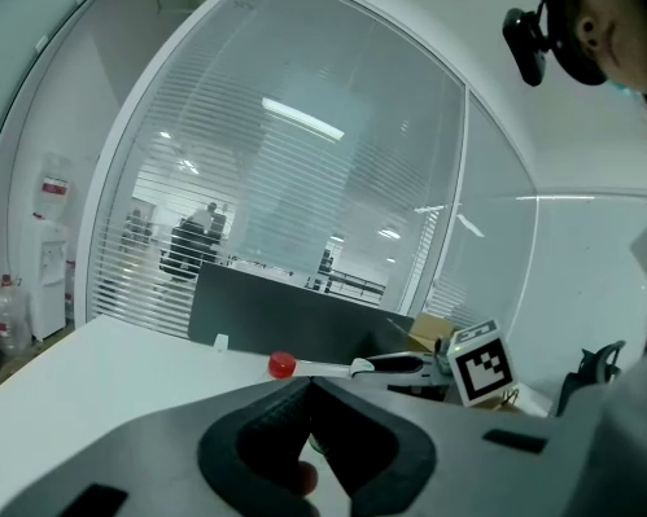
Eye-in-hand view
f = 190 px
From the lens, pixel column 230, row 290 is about 0.499 m away.
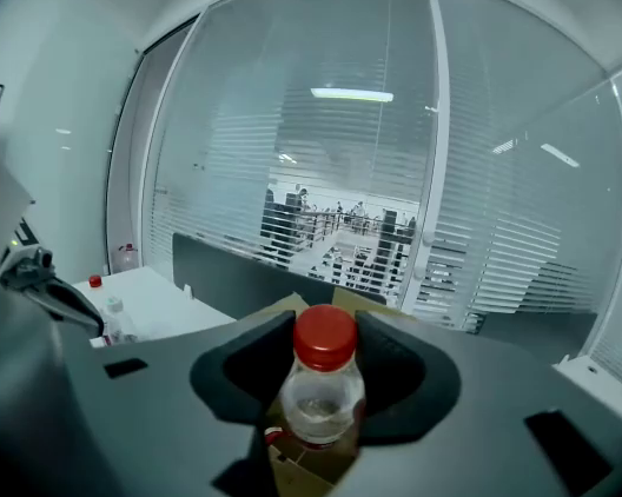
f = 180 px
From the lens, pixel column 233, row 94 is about 0.511 m away.
